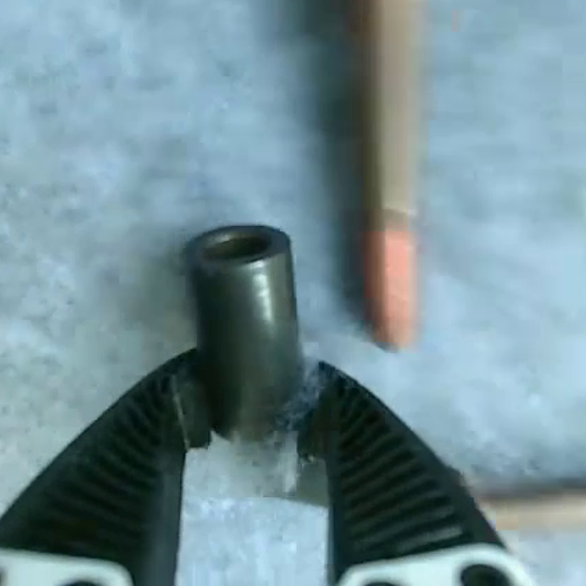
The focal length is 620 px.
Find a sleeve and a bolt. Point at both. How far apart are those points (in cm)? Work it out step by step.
Sleeve: pixel (243, 308), depth: about 9.9 cm
Bolt: pixel (389, 128), depth: about 9.3 cm
Difference across the image: about 3.5 cm
Depth difference = 9.9 - 9.3 = 0.6 cm
Distance = sqrt(difference across the image^2 + depth difference^2) = sqrt(3.5^2 + 0.6^2) = 3.6 cm
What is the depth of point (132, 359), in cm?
12.5
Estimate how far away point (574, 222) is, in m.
0.11
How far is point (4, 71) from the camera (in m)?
0.10
